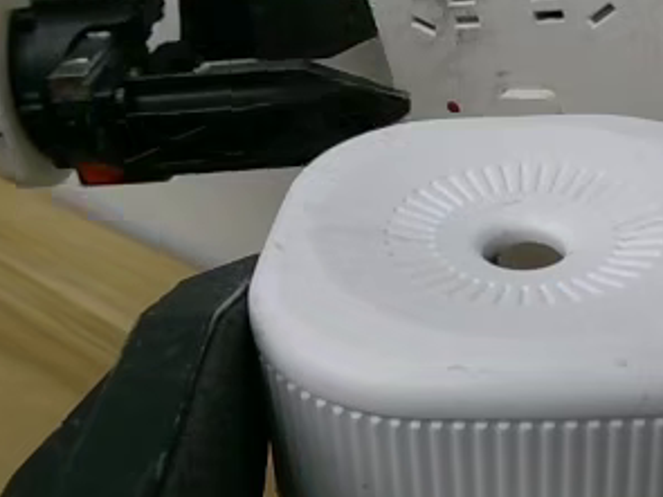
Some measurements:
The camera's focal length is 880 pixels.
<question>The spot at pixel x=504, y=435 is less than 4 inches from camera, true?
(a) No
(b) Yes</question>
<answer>b</answer>
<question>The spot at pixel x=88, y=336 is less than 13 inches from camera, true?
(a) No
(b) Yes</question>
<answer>a</answer>
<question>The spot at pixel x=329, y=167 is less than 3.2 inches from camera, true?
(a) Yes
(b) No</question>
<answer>b</answer>
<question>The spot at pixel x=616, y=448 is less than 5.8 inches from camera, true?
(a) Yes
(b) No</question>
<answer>a</answer>
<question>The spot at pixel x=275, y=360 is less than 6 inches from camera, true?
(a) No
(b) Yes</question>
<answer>b</answer>
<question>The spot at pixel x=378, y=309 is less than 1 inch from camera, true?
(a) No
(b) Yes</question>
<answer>a</answer>
